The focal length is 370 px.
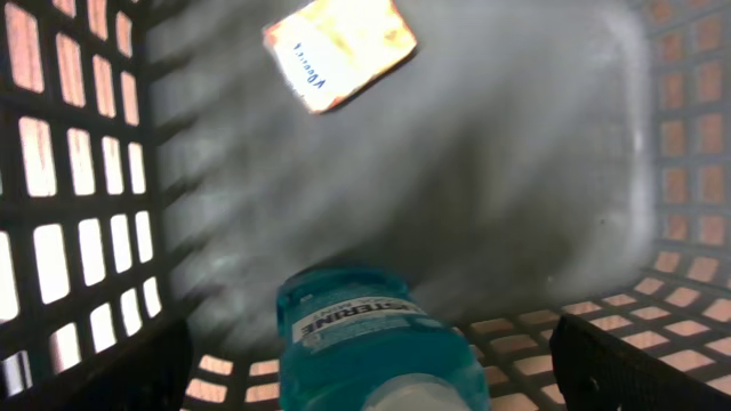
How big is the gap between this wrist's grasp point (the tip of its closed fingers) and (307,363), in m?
0.031

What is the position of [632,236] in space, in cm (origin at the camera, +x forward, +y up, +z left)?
(29.4, -2.4, -21.1)

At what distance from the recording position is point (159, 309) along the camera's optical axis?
19.9 cm

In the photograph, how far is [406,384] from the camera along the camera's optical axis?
0.340 ft

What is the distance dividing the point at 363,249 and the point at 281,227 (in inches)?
2.16

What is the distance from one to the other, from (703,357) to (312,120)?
0.256 meters

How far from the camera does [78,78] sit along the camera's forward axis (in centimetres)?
14.6

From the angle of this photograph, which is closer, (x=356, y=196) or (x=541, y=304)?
(x=356, y=196)

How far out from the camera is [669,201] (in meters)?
0.278

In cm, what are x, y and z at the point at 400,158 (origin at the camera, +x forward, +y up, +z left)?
(24.8, 3.2, -2.1)

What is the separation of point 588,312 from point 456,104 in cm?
17.1

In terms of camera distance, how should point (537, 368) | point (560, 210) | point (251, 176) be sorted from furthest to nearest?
point (560, 210), point (251, 176), point (537, 368)

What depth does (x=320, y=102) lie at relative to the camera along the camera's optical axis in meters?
0.216

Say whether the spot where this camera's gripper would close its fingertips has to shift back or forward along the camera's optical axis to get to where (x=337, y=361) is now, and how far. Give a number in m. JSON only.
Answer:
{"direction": "forward", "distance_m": 0.018}

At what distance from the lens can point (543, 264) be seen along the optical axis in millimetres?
275

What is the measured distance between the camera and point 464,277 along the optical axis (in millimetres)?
260

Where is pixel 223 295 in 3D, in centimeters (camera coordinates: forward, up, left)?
(22.6, -5.4, 8.9)

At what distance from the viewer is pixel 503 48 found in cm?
26.2

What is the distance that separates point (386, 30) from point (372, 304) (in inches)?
6.05

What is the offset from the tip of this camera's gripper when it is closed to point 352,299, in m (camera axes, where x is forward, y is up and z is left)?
(0.075, -0.009, 0.006)

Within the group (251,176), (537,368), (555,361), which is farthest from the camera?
(251,176)

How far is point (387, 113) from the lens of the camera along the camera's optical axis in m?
0.244

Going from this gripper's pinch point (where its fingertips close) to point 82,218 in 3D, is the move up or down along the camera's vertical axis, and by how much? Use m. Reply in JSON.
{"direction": "up", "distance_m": 0.029}

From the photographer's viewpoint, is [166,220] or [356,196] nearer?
[166,220]

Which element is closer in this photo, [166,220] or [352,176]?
[166,220]

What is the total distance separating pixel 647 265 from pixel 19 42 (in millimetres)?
383

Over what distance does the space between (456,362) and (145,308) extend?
15.7 cm
